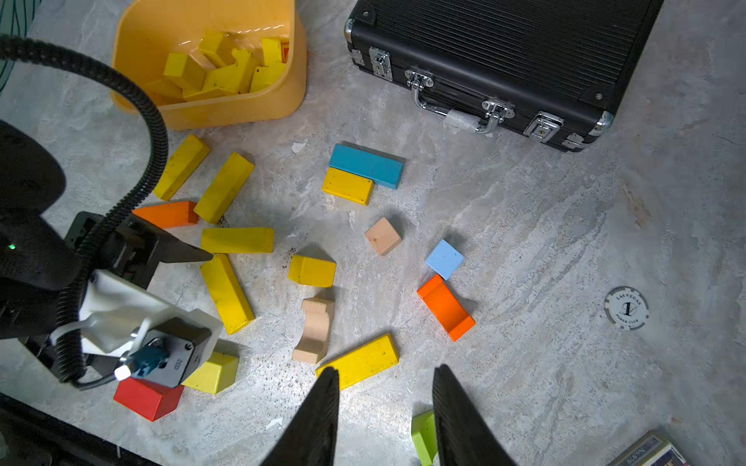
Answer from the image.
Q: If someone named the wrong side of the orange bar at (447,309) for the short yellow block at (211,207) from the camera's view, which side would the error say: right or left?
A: right
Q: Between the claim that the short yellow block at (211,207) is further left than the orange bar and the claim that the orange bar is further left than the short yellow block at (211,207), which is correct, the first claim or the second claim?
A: the first claim
